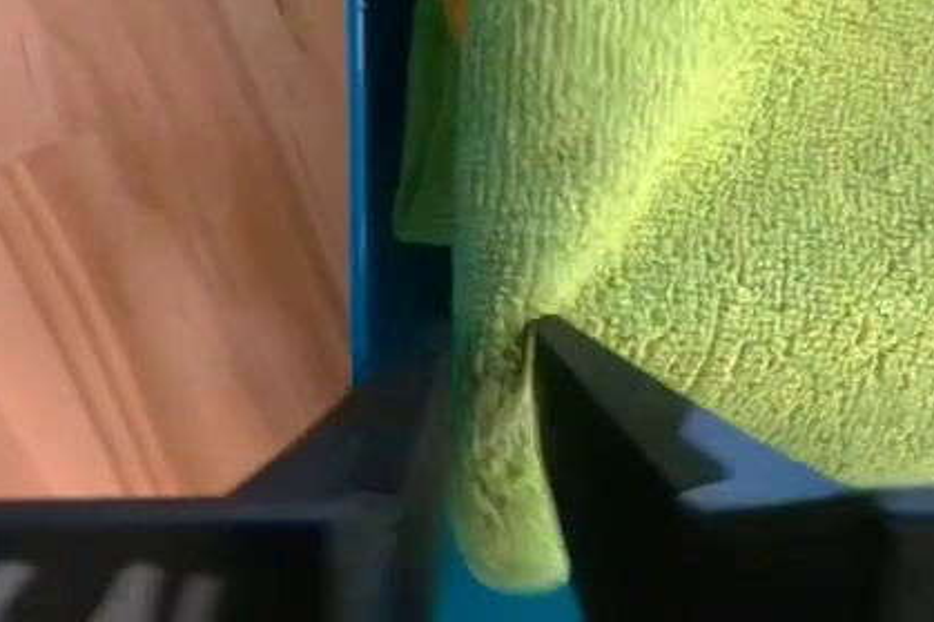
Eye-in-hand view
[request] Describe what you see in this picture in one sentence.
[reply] A dark gripper is pinching the edge of a yellow-green textured cloth over a blue surface, with a light wood-look surface on the left.
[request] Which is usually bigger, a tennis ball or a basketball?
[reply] A basketball is usually bigger.
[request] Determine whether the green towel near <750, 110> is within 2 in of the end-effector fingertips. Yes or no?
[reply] no
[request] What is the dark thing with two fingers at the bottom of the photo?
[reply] It is a gripper.
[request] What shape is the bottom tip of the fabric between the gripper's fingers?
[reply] It is rounded.
